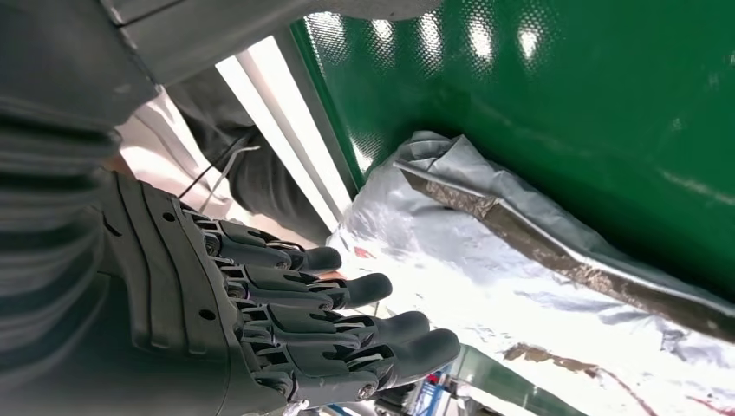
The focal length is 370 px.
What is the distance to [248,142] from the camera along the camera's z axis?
2.034ft
